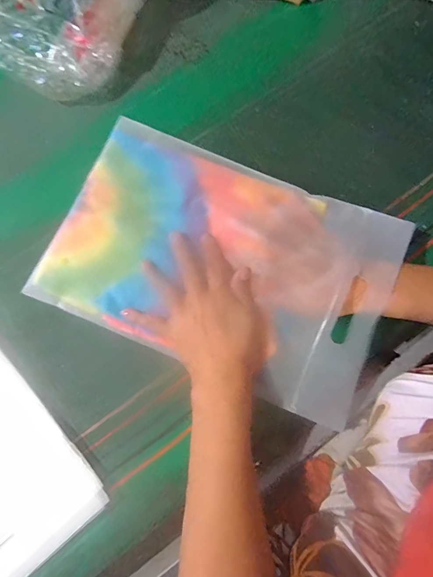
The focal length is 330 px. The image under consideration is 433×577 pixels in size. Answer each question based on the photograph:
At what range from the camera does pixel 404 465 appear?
0.237 m

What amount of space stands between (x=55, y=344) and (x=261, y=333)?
23.9cm

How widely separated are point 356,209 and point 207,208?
0.545 feet

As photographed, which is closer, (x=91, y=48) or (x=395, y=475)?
(x=395, y=475)

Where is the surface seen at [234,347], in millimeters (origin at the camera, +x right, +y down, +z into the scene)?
(17, 56, 319)

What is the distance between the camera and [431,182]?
55.8 centimetres

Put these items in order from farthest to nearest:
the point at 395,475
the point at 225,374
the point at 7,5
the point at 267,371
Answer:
the point at 7,5 → the point at 267,371 → the point at 225,374 → the point at 395,475

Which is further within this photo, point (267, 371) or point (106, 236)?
point (106, 236)

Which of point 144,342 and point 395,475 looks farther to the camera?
point 144,342

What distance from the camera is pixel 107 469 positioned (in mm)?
351

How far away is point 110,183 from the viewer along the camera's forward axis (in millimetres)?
382

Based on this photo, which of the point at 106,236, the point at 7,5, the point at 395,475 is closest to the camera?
the point at 395,475

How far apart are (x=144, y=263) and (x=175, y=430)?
214mm

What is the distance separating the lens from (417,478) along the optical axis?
0.222 metres

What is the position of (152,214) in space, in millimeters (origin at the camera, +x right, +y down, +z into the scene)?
(-72, -83, 376)

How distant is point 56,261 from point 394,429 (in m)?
0.370

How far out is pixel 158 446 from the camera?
1.300 feet

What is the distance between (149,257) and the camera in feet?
1.190

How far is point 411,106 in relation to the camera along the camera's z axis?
51.4cm

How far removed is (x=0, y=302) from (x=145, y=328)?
175 millimetres

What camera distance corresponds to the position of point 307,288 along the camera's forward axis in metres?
0.346

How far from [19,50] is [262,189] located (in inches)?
14.12

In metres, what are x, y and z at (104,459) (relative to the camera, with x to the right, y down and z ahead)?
(-0.119, 0.183, 0.355)
